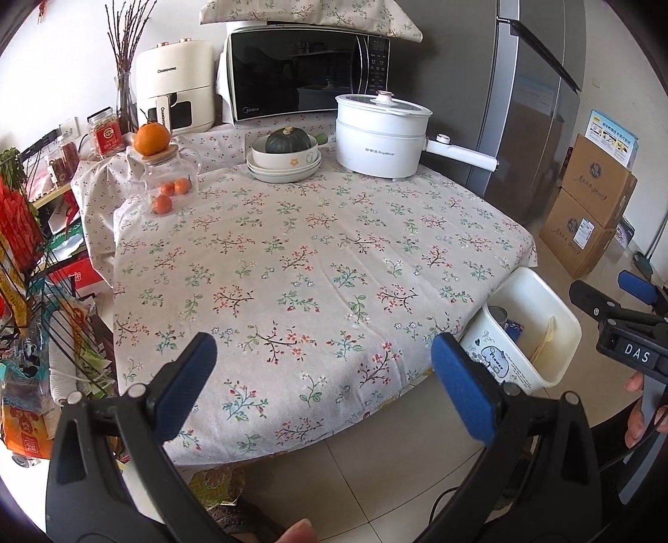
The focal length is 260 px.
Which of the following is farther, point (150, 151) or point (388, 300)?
point (150, 151)

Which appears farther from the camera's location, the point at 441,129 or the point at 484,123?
the point at 441,129

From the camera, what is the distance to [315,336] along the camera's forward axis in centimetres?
28.5

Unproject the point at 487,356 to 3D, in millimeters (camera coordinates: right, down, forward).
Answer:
(306, 174, 386)

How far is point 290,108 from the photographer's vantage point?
594 millimetres

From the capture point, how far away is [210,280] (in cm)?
33.9

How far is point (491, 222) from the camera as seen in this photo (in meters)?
0.473

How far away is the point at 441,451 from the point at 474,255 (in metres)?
0.430

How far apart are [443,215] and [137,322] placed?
0.566 metres

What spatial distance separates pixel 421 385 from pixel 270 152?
0.630 metres

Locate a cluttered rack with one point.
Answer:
[29, 293]

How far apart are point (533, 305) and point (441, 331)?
365 millimetres

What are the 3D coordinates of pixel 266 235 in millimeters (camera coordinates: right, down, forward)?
(-93, -45, 416)

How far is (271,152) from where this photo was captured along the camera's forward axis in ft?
1.650

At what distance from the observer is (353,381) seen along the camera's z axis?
252 millimetres

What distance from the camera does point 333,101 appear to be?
0.629 metres

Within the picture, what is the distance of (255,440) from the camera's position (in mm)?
204

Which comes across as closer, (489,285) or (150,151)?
(489,285)
